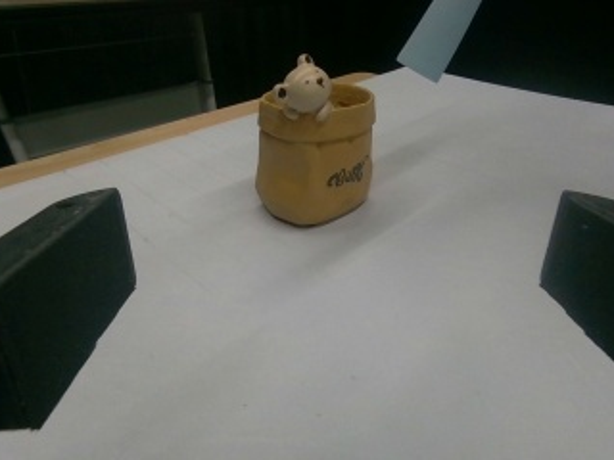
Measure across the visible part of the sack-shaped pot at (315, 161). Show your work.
True size ≈ 7.4 cm
Opposite edges: (259, 151), (370, 157)
Apparent size = sqrt((370 - 259)^2 + (157 - 151)^2) = 111 px
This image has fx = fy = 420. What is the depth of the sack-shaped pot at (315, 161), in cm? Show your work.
Depth = focal length * true size / apparent size = 420 * 7.4 / 111 = 28.0 cm
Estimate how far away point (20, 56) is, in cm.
134.1
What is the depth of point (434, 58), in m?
0.27
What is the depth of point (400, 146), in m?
0.40
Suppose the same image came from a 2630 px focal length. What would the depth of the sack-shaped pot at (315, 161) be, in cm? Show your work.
Depth = focal length * true size / apparent size = 2630 * 7.4 / 111 = 175.3 cm
